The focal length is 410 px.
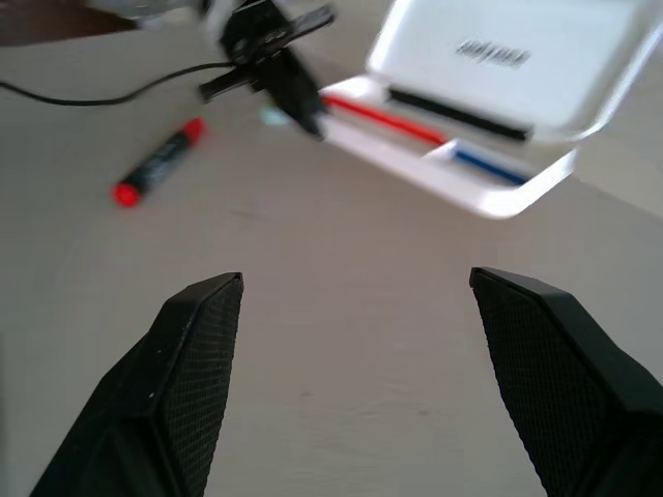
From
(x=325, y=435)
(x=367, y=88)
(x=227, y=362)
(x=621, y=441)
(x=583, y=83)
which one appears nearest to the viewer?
(x=621, y=441)

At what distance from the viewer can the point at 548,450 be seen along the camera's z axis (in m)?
0.070

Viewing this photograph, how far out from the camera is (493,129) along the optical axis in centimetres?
31.7

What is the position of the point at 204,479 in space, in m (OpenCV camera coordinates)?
(-0.022, 0.042, 0.073)

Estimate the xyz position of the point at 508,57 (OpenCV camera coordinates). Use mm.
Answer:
(140, -147, 316)

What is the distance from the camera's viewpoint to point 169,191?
30.5 cm

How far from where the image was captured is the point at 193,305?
7.6 cm

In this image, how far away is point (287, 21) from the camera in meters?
0.300

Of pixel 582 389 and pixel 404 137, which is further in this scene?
pixel 404 137

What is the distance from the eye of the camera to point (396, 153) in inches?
11.03

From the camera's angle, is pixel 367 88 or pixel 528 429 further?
pixel 367 88

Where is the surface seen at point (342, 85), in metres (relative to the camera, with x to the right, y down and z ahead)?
(0.013, -0.147, 0.373)

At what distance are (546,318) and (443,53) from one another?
333 mm

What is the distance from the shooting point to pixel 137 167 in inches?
12.69

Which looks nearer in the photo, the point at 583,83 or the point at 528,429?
the point at 528,429

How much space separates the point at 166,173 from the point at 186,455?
11.38 inches

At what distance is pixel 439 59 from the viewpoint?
1.143 feet

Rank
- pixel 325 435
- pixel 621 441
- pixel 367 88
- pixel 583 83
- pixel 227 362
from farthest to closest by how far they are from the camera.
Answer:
1. pixel 367 88
2. pixel 583 83
3. pixel 325 435
4. pixel 227 362
5. pixel 621 441

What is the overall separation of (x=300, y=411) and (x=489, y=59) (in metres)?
0.299

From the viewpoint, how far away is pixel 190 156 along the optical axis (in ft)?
1.088

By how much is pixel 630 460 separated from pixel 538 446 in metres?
0.017

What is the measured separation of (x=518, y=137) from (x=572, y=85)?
0.048m
